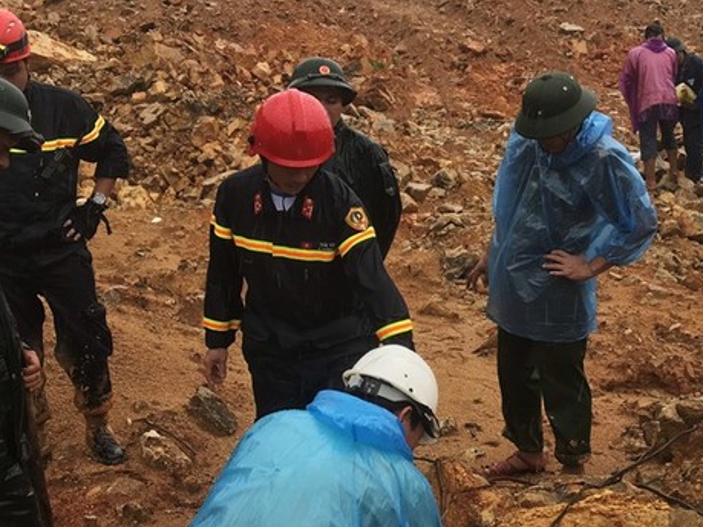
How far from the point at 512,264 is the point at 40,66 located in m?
9.07

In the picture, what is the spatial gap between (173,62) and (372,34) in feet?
15.4

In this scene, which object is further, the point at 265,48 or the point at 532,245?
the point at 265,48

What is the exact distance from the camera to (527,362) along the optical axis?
162 inches

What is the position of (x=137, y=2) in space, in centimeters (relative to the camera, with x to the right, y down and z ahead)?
(-301, -371, 1414)

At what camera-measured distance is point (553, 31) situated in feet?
57.6

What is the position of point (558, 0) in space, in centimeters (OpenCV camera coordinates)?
(409, -521, 1887)

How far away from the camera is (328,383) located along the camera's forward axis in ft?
11.2

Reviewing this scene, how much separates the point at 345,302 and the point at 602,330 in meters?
4.07

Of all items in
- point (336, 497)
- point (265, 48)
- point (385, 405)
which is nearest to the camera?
point (336, 497)

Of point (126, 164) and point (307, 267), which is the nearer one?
point (307, 267)

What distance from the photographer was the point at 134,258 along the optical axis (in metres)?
8.46

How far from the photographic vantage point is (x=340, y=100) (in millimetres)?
4227

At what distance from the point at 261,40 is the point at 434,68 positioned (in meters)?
2.73

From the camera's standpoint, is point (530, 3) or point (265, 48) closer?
point (265, 48)

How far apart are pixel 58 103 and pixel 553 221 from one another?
7.12 ft

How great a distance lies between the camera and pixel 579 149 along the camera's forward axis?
373cm

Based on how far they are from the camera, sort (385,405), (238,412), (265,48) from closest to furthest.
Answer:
1. (385,405)
2. (238,412)
3. (265,48)

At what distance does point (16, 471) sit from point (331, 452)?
1.29m

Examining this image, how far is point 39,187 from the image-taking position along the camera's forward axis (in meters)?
4.16

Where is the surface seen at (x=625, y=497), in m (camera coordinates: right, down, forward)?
(0.98, 0.83, 3.38)

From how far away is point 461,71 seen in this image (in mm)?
15102

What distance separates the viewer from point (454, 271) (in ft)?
26.9
